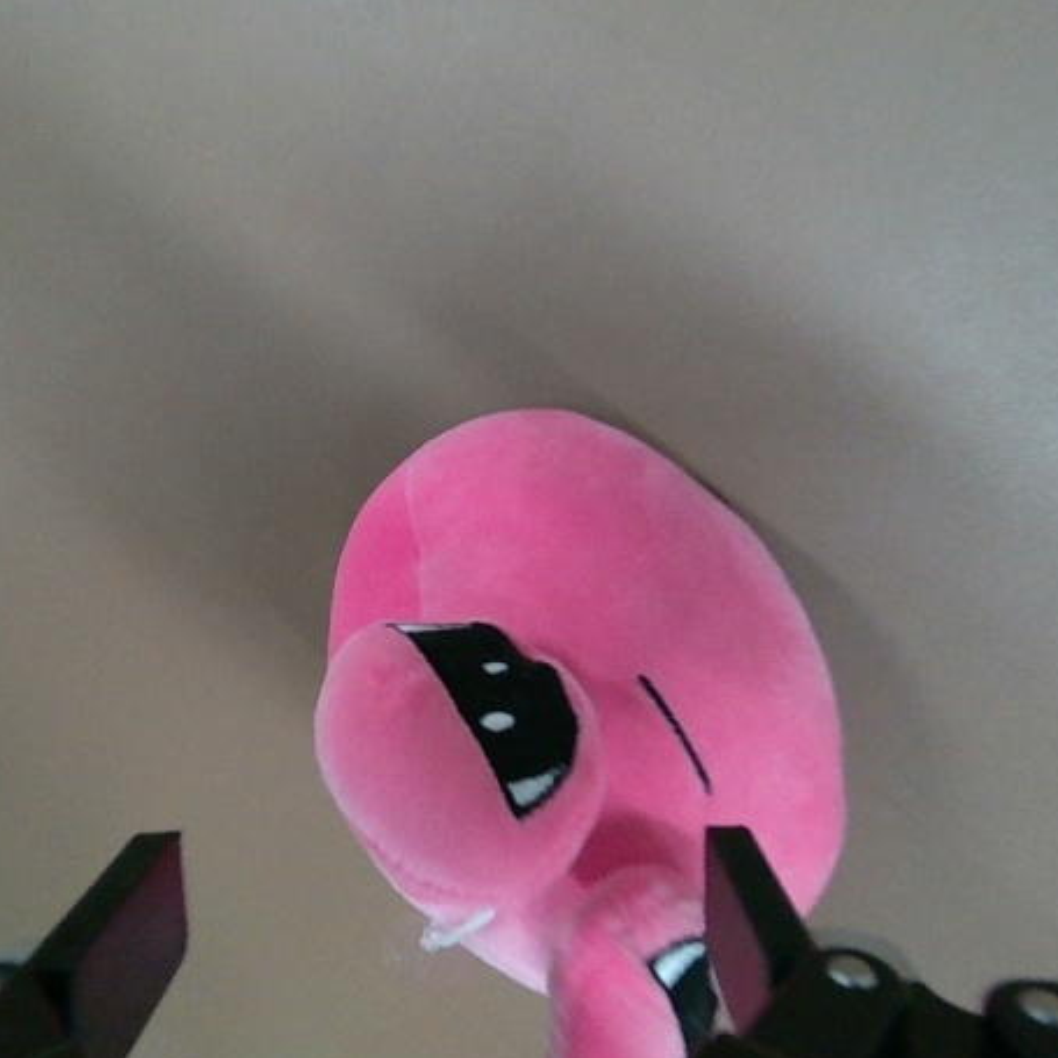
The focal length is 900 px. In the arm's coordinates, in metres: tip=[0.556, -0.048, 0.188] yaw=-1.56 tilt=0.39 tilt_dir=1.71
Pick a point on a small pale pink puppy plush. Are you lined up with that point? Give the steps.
Small pale pink puppy plush: at (577, 677)
Where the gripper would land: (509, 770)
Offset right in the picture ≈ 0.002 m
Offset up in the picture ≈ 0.007 m
Picture right, in the arm's axes = (cos(yaw), sin(yaw)) = (cos(-1.56), sin(-1.56)) = (0.011, -1.000)
Picture up, in the arm's axes = (-sin(yaw), cos(yaw)) = (1.000, 0.011)
Move = offset right * picture right + offset up * picture up = 0.002 * (0.011, -1.000) + 0.007 * (1.000, 0.011) = (0.007, -0.002) m
Target = tip + move = (0.556, -0.048) + (0.007, -0.002) = (0.563, -0.050) m
Distance to move = sqrt(0.007^2 + (-0.002)^2) = 0.007 m
Lined up (within 0.02 m)? 0.007 < 0.02, so yes
